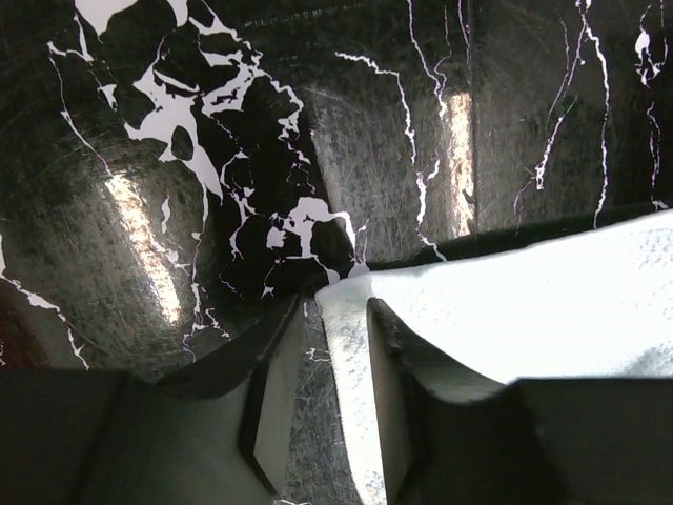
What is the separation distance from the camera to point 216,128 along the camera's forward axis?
123 millimetres

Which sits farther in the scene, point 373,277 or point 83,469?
point 373,277

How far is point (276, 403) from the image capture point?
0.330ft

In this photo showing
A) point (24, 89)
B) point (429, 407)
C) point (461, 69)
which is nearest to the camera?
point (429, 407)

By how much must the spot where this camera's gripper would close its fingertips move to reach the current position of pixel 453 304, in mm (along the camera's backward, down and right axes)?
(-17, 0, 49)

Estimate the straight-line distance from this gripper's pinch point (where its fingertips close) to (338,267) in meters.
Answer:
0.015

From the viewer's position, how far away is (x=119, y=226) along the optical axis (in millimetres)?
127

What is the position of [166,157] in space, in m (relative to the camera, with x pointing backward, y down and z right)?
(-0.123, -0.030, -0.052)

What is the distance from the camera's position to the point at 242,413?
6.8 cm

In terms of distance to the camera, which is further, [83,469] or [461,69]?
[461,69]

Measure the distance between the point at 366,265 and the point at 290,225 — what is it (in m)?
0.033

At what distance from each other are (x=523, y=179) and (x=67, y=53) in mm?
152

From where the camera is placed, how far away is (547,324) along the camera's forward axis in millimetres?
183

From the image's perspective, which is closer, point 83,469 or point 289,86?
point 83,469

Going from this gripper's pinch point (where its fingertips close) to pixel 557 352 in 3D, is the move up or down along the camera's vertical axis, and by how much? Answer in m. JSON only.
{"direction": "down", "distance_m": 0.026}

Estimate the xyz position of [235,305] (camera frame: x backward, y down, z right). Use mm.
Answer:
(-147, 18, -37)

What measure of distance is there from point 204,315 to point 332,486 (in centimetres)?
11.2

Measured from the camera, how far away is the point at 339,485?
0.643 ft

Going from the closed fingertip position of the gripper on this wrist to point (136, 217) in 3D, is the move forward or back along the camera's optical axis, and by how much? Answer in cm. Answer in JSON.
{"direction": "back", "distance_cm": 2.2}

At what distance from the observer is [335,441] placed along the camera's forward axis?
0.184 meters

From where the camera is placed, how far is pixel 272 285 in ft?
0.483

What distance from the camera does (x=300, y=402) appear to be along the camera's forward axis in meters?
0.170

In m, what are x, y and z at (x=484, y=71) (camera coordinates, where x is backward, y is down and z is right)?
(-0.136, -0.062, 0.049)

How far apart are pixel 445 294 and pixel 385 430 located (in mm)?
75

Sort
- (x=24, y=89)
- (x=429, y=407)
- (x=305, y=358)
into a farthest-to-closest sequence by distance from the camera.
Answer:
(x=305, y=358)
(x=24, y=89)
(x=429, y=407)

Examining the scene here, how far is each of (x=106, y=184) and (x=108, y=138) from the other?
14mm
